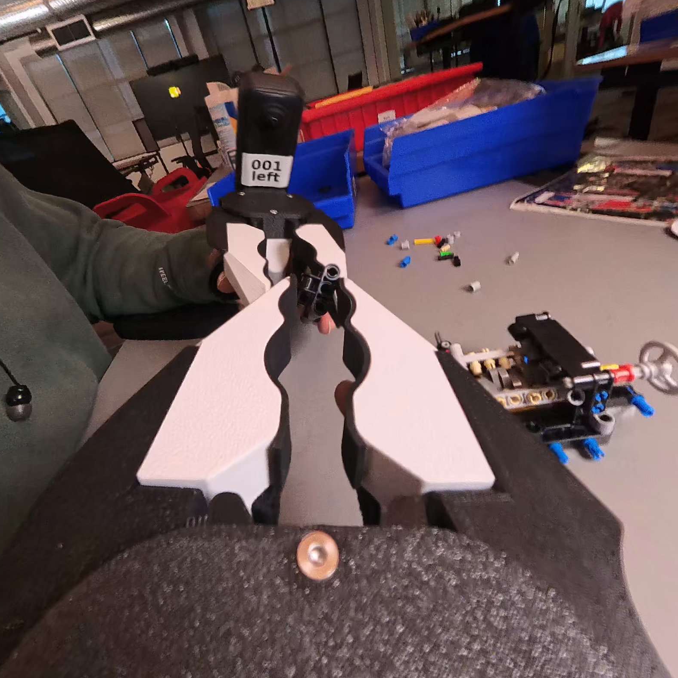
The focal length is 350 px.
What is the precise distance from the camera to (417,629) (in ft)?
0.153

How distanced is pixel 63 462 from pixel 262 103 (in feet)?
0.957

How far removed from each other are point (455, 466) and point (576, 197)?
479mm

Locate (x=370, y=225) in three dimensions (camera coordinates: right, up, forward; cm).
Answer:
(4.3, 17.2, 50.3)

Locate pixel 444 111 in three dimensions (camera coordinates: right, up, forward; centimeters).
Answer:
(16.9, 37.6, 54.9)

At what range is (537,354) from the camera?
193 mm

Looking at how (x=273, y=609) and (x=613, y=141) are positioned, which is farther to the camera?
(x=613, y=141)

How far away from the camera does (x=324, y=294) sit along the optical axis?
0.475 feet

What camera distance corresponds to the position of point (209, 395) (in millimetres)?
80

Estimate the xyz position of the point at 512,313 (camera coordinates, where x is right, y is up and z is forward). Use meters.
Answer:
(0.134, 0.023, 0.280)

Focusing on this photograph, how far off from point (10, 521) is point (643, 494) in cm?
33.2

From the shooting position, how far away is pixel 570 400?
0.170m

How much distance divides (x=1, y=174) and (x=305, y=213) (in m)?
0.311

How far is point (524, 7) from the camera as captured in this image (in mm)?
2476

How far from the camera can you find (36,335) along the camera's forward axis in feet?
0.861

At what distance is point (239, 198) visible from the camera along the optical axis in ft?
0.847

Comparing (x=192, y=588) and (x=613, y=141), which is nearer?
(x=192, y=588)

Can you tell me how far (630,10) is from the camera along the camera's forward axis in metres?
0.328

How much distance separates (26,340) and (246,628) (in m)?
0.310
